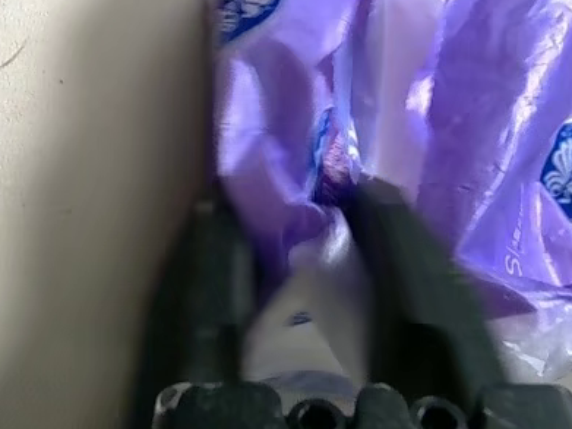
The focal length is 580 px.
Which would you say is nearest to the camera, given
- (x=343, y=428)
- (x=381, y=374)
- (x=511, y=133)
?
(x=343, y=428)

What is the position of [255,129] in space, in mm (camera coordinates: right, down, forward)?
(-5, -15, 98)

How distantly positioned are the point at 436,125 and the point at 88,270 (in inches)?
2.82

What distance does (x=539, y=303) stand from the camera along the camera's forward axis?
0.106 meters

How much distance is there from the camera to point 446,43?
122 millimetres

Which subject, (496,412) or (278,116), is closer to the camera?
(496,412)

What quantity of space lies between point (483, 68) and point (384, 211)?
46 mm

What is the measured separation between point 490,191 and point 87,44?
0.086 m

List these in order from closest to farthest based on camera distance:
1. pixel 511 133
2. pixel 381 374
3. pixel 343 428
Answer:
pixel 343 428 < pixel 381 374 < pixel 511 133

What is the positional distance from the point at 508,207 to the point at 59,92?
3.53 inches

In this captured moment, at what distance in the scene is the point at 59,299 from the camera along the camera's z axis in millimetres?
95

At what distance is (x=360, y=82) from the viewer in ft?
0.359

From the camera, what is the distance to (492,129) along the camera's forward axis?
115 mm

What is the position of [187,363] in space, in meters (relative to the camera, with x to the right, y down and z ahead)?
(-0.012, 0.018, 0.069)

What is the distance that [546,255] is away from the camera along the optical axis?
11.3 centimetres

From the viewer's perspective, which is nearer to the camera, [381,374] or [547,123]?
[381,374]

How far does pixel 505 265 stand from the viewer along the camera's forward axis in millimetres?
107

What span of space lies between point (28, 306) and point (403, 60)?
0.271 ft

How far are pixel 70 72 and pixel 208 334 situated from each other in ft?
0.219

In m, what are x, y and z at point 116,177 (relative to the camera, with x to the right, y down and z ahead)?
(-0.032, -0.007, 0.108)

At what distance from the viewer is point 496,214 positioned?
0.110 metres

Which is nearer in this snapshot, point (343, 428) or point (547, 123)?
point (343, 428)

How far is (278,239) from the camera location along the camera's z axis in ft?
0.301
